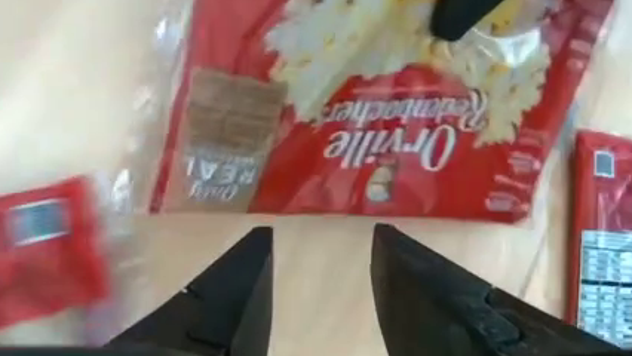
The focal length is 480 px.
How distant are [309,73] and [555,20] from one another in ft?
0.298

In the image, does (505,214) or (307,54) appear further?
(505,214)

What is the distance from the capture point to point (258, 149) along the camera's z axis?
0.138 metres

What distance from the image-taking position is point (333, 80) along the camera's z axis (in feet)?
0.456

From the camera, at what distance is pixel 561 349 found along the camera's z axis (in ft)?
0.191

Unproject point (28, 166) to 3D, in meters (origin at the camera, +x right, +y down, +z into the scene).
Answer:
(-0.098, -0.004, 0.157)

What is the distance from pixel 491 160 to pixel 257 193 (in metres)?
0.091

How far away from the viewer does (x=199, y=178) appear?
134mm

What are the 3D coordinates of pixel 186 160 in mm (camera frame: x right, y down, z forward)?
(-36, -5, 130)

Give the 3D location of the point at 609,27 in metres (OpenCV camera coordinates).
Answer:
(0.162, -0.084, 0.275)

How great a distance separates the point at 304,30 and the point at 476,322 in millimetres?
90

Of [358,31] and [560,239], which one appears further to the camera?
[560,239]

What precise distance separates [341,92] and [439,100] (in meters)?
0.037

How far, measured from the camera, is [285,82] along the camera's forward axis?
132 millimetres

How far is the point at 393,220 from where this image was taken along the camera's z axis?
21.3 centimetres

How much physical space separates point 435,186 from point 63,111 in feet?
0.443

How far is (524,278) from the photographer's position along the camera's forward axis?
24.1 centimetres

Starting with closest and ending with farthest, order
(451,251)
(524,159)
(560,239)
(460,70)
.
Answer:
(460,70) → (524,159) → (451,251) → (560,239)

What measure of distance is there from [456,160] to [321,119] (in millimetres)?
59

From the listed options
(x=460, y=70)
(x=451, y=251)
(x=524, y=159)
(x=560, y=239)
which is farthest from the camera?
(x=560, y=239)

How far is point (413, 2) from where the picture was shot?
5.45 inches

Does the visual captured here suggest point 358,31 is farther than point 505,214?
No

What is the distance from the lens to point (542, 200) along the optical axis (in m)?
0.247
